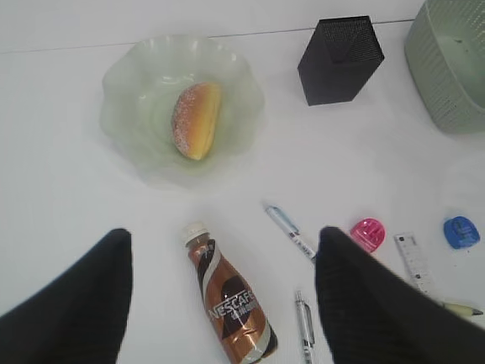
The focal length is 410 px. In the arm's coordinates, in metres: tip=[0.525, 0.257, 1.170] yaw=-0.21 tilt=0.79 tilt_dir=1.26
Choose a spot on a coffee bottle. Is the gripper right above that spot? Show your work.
Coffee bottle: at (229, 305)
Spot straight below the gripper: (182, 315)
Error right in the image ≈ 0.048 m
Error up in the image ≈ 0.008 m
Image right, in the arm's axes = (cos(yaw), sin(yaw)) = (cos(-0.21), sin(-0.21)) = (0.978, -0.208)
Image up, in the arm's axes = (-sin(yaw), cos(yaw)) = (0.208, 0.978)
Move = error right · image right + error up · image up = 0.048 · (0.978, -0.208) + 0.008 · (0.208, 0.978) = (0.049, -0.002) m
Goal = tip + move = (0.525, 0.257) + (0.049, -0.002) = (0.574, 0.255) m
Distance to move = √(0.049² + (-0.002)²) = 0.049 m
Lined up (within 0.02 m)? 0.049 ≥ 0.02, so no
